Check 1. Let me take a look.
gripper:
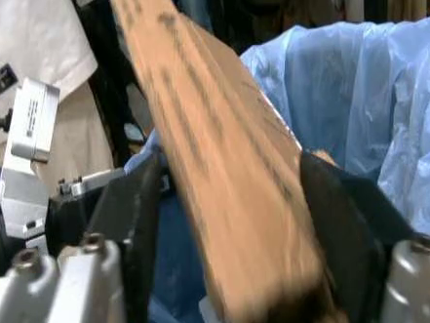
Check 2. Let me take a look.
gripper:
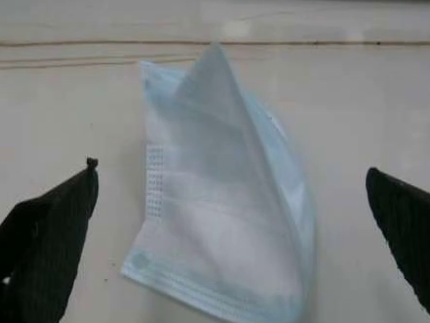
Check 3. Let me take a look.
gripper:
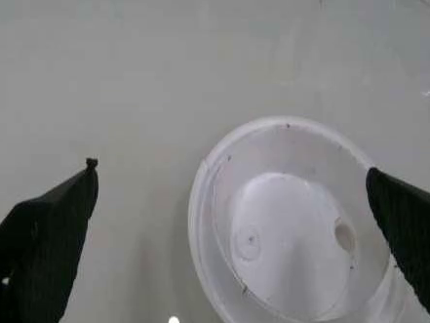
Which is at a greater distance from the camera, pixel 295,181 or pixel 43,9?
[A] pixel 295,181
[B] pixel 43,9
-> B
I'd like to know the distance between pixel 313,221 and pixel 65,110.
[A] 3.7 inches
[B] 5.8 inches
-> B
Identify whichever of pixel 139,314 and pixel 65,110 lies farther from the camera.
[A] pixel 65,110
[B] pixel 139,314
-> A
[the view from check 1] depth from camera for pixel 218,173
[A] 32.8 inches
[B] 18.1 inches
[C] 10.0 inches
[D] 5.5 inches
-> D
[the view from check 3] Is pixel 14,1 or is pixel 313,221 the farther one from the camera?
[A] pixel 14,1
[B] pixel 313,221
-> A
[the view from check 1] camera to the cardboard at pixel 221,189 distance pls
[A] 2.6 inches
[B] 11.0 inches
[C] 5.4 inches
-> C
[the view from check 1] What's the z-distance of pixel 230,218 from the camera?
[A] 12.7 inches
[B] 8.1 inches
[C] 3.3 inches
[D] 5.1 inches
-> D
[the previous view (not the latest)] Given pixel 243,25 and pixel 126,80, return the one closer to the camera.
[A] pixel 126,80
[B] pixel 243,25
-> A
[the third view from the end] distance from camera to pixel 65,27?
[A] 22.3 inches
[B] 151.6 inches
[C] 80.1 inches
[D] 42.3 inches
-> A
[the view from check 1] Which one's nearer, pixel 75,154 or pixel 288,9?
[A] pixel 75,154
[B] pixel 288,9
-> A
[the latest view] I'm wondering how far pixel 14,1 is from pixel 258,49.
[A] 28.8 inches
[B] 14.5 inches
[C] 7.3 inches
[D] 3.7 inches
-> C
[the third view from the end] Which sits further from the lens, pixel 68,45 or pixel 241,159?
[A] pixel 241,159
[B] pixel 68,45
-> B
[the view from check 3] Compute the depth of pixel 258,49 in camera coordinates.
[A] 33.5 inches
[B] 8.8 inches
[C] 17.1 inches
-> B
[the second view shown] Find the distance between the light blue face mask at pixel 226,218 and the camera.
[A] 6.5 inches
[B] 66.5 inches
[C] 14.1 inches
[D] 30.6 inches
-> A
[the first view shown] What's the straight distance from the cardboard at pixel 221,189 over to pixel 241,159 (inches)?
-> 0.6 inches
